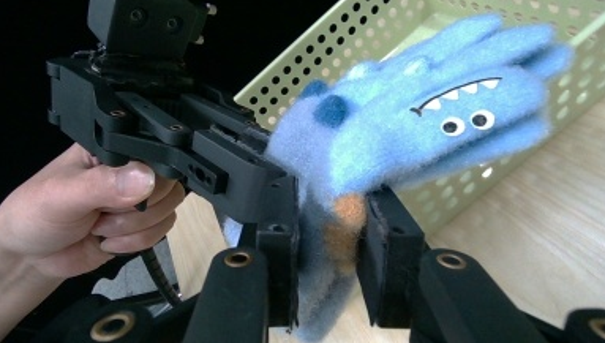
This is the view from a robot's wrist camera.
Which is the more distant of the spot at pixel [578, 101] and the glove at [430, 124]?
I'd go with the spot at pixel [578, 101].
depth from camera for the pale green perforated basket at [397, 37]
Roughly 37.8 centimeters from the viewpoint.
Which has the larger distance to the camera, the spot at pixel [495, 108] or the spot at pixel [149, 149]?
The spot at pixel [149, 149] is more distant.
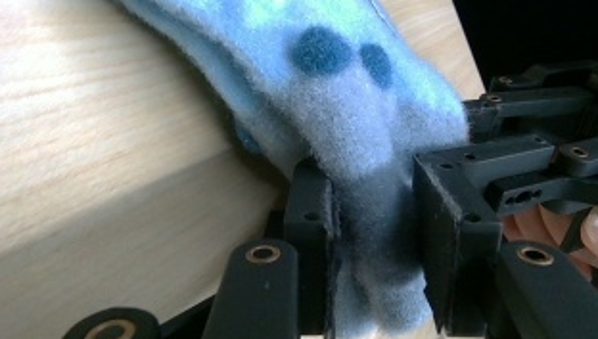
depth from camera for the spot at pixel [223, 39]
Roughly 7.7 centimeters from the viewpoint.
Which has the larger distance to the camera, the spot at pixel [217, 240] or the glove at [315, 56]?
The spot at pixel [217, 240] is more distant.
